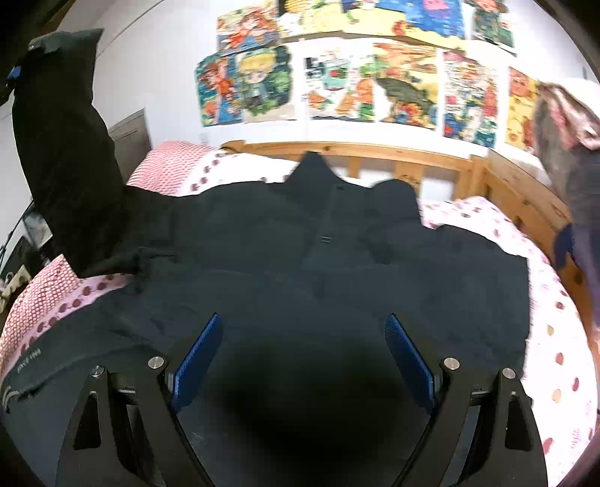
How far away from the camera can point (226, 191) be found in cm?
36.5

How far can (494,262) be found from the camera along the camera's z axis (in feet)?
0.648

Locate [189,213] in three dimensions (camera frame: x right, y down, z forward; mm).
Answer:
(-172, -61, 323)

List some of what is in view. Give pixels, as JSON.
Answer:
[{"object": "black jacket", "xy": [318, 270]}, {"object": "pink bedsheet", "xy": [555, 317]}]

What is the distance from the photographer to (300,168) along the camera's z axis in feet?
1.231

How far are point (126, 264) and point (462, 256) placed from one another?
0.417 m

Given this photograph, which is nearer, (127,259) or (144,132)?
(127,259)

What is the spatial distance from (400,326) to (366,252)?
7.74 inches

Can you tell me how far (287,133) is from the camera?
900 millimetres

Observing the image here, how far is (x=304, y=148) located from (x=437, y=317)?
84.9 cm

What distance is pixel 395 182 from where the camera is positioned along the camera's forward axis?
13.40 inches

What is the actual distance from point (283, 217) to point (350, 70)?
2.482 ft

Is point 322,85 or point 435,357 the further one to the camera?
point 322,85

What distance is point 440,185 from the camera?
0.808 m

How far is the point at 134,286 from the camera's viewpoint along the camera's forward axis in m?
0.230

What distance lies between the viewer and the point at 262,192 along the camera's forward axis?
1.181 feet

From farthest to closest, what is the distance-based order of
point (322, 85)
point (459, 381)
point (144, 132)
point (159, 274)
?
point (144, 132)
point (322, 85)
point (159, 274)
point (459, 381)

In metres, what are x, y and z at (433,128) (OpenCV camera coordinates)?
(0.516, -0.488, 0.700)
